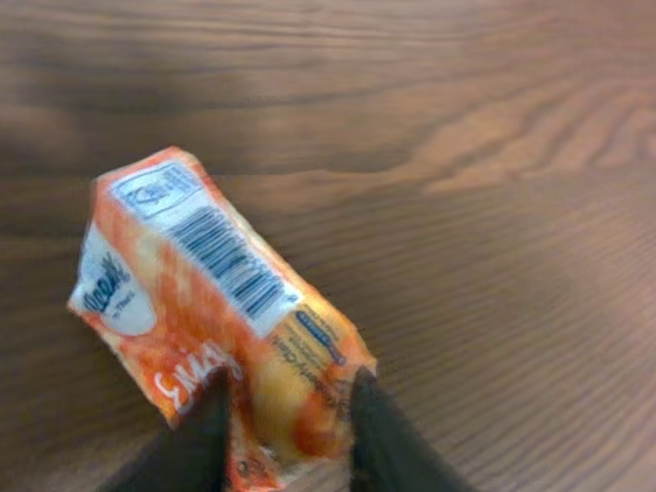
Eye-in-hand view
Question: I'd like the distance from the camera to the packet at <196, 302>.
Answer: The distance from the camera to the packet at <196, 302> is 3.5 inches.

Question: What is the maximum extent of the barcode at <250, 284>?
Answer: Taking its longest dimension, the barcode at <250, 284> measures about 1.0 inches.

